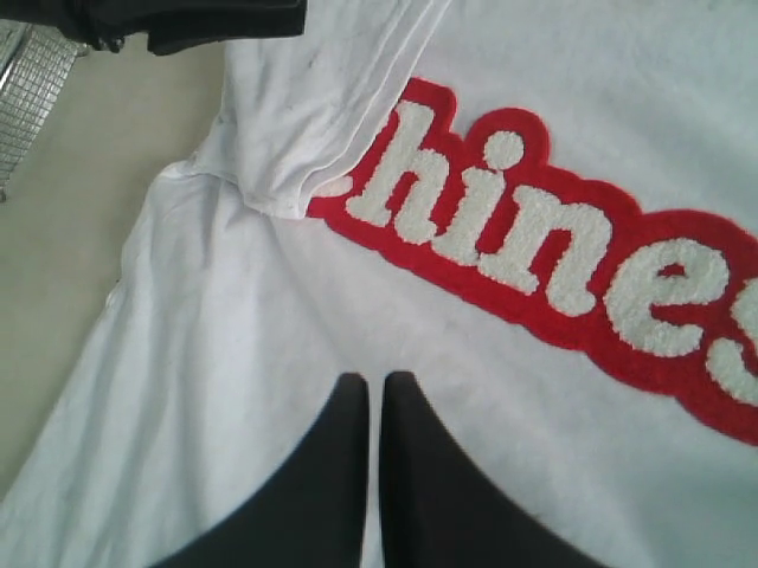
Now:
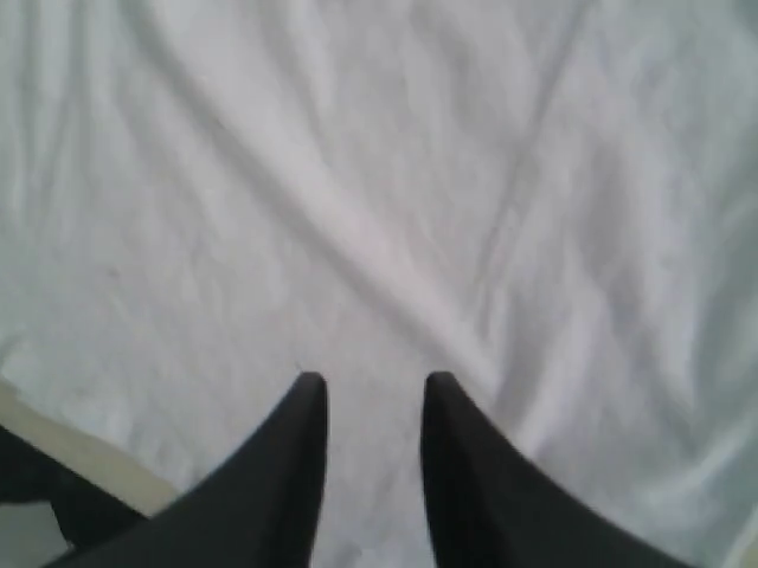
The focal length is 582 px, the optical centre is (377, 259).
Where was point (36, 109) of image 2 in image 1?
[74, 542]
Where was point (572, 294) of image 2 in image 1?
out of view
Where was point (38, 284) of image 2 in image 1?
out of view
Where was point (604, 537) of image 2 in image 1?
on the gripper
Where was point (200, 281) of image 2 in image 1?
out of view
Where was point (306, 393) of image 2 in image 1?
on the gripper
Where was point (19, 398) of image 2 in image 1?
out of view
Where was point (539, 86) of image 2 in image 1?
out of view
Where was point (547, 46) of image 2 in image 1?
out of view
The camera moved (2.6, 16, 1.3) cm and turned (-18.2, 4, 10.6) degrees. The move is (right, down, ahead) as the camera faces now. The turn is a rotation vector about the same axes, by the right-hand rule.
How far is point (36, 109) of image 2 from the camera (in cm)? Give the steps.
Match in image 1: (74, 542)
Lens distortion: small
With the camera's turn undone = (74, 542) rotated by (18.2, -4, -10.6) degrees = (94, 393)
Disparity in y = 393 − 109 = 284 px
Pixels from centre = 393 − 259 = 134 px
Depth = (focal length × move down − pixels from centre × move ahead) ÷ disparity = (582 × 16 − 134 × 1.3) ÷ 284 = (9312 − 174.2) ÷ 284 = 9137.8 ÷ 284 = 32.2 cm
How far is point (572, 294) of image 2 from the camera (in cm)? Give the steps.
Match in image 1: out of view, so can't triangulate
Depth ≈ 21.7 cm
